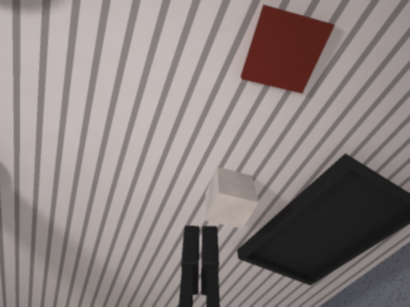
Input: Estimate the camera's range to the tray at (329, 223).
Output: 0.341 m.
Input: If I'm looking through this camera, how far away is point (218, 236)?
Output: 0.360 m.
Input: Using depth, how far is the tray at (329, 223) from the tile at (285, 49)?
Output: 0.245 m.
